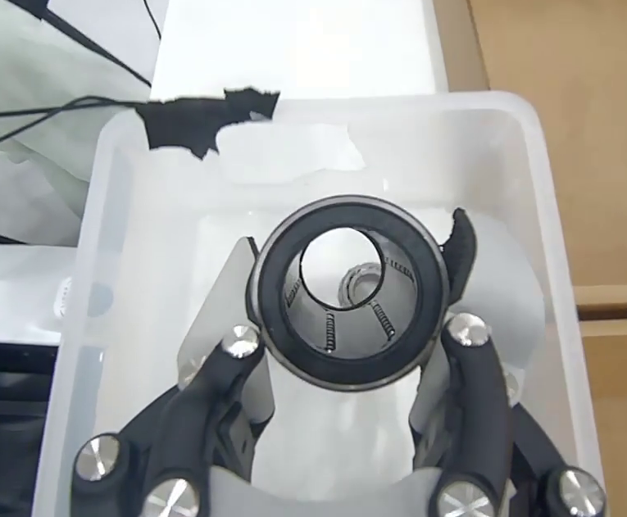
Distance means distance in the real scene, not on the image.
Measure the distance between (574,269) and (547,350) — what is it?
11.2 centimetres

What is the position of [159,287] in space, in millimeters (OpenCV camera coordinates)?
(-98, 19, 253)

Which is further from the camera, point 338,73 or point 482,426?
point 338,73

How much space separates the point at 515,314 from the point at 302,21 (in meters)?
0.305

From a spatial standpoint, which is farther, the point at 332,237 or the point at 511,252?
the point at 332,237

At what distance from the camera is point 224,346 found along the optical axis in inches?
3.51

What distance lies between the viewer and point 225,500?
0.062 meters

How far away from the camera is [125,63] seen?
104.8 cm

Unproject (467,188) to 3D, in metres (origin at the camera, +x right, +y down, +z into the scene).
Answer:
(0.087, -0.040, 0.218)

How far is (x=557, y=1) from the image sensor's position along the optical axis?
28.0cm

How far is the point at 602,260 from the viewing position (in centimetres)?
22.3

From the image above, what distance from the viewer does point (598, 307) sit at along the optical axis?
156 mm

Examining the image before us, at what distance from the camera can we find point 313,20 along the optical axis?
1.006ft

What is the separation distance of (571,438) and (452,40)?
244 millimetres

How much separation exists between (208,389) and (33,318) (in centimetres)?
53.6

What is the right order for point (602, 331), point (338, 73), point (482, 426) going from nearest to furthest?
point (482, 426)
point (602, 331)
point (338, 73)

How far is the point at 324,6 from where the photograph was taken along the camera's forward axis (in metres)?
0.310

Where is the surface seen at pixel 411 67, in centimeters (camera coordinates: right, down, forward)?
(7.2, -14.3, 28.3)

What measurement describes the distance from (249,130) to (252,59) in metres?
0.152

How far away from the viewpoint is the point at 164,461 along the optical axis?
0.069 meters

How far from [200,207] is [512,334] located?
21.9cm

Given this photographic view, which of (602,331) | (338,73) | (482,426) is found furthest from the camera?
(338,73)

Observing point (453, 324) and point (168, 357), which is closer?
point (453, 324)
